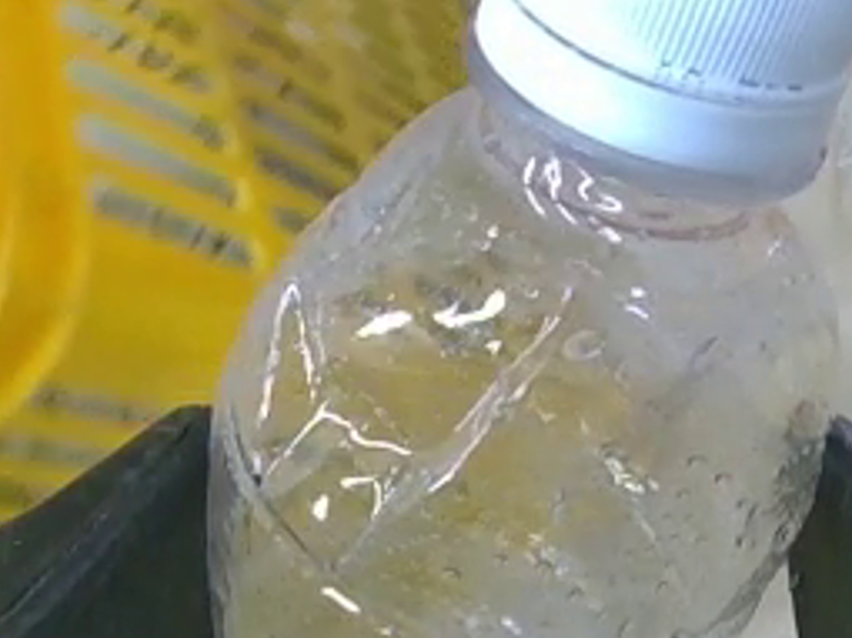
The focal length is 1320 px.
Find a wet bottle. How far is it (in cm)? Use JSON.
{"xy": [519, 425], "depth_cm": 11.4}
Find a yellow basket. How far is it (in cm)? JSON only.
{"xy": [178, 11], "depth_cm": 28.2}
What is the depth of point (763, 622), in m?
0.35
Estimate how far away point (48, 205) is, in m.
0.20
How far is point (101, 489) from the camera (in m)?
0.12
